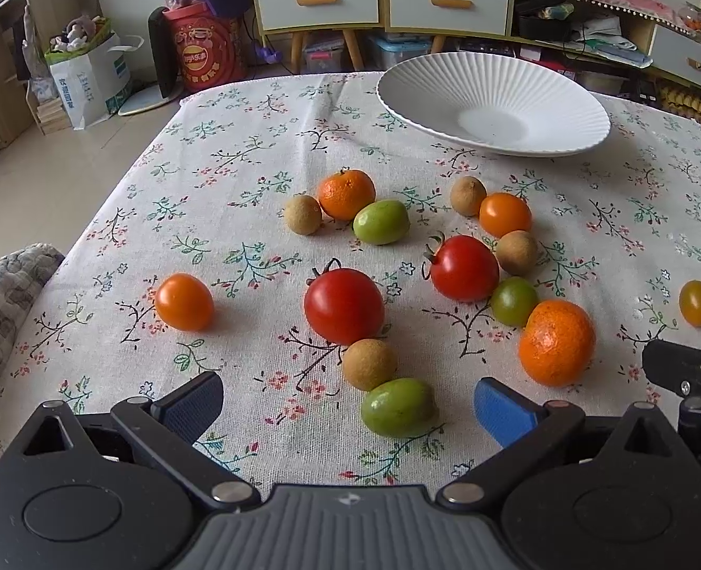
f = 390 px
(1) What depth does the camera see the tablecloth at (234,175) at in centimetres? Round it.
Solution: Around 31 centimeters.
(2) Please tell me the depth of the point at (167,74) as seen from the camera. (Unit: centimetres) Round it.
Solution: Around 113 centimeters.
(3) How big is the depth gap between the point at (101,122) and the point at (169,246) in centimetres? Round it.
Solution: Around 97 centimeters.
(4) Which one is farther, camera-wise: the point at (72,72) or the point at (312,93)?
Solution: The point at (72,72).
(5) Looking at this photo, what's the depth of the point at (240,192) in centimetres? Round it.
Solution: Around 30 centimeters.
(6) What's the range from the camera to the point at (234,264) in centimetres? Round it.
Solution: Around 25 centimeters.
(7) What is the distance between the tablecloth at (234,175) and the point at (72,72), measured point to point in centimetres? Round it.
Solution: Around 135 centimeters.
